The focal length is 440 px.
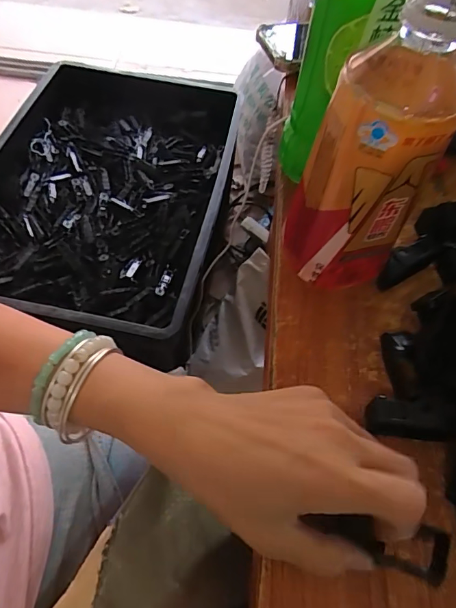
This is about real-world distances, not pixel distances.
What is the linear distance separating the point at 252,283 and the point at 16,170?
493mm

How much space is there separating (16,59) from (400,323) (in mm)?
1603

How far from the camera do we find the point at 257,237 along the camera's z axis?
100.1 cm

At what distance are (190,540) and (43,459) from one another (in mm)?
128

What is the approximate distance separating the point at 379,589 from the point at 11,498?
249 millimetres

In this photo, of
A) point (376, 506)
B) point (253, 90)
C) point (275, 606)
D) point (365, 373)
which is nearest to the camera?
point (376, 506)

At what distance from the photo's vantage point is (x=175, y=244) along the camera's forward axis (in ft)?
2.49

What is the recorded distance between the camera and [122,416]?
22.4 centimetres

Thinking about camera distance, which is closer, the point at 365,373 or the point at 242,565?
the point at 365,373

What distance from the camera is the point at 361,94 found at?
211 millimetres

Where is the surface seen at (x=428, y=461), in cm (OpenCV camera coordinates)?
(11.6, 9.1, 26.1)

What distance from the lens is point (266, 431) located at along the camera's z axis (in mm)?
201

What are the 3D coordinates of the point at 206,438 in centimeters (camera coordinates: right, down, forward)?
(-1.0, 6.2, 20.3)

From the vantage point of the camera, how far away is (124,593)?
29.0cm

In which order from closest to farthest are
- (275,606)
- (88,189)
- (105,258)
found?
(275,606) → (105,258) → (88,189)

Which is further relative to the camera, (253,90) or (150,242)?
(253,90)

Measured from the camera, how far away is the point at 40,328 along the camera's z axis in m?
0.27

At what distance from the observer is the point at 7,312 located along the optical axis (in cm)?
27.4

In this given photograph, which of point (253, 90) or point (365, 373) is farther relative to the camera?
point (253, 90)

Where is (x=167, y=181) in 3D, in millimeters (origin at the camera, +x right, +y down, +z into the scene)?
(-113, -228, 823)

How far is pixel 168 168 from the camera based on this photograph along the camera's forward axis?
33.44 inches

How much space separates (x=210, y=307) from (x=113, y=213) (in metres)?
0.32

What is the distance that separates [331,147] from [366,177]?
0.03 meters
